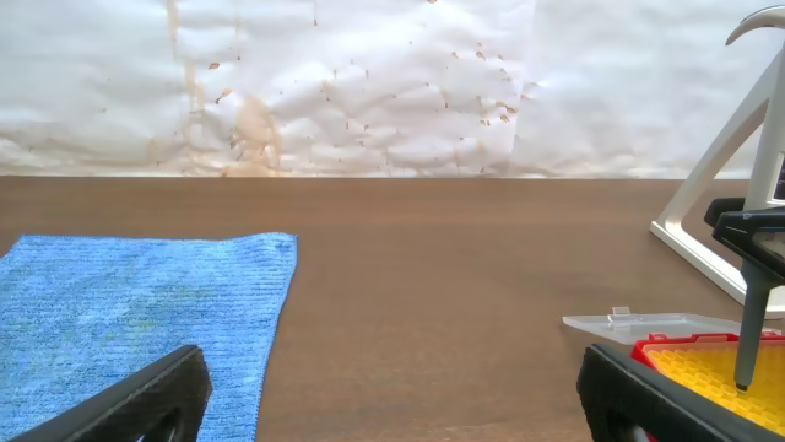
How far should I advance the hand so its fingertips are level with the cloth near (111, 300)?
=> 200 millimeters
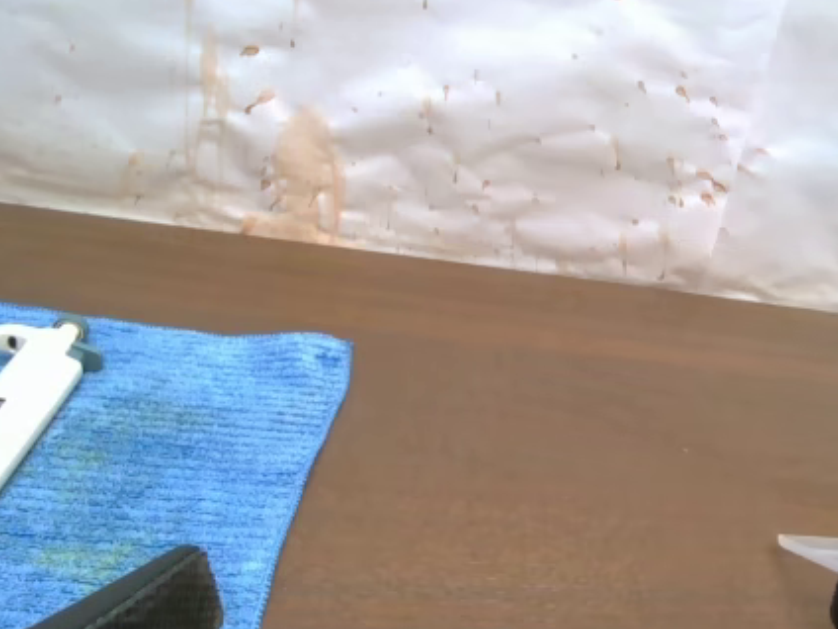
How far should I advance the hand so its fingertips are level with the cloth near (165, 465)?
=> 185 millimeters
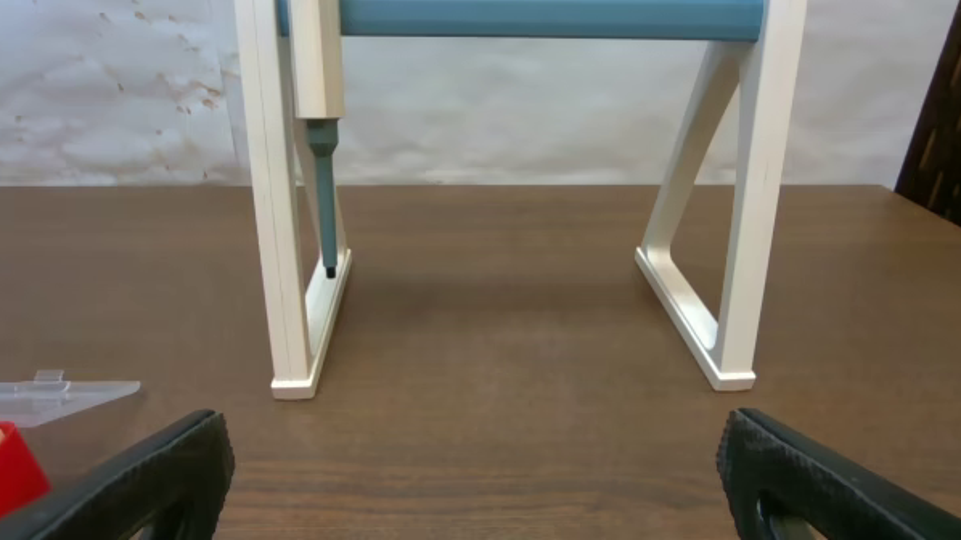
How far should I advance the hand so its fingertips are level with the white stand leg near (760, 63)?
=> 233 millimeters
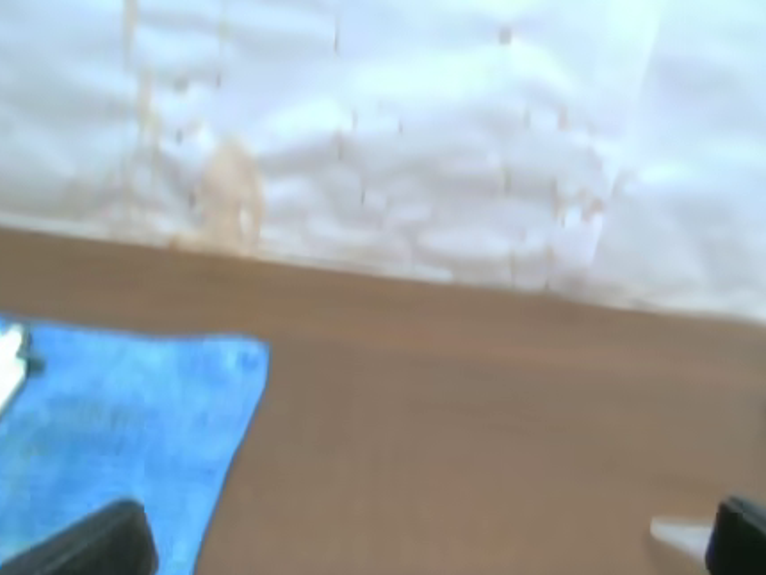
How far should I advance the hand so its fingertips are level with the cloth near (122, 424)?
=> 209 millimeters
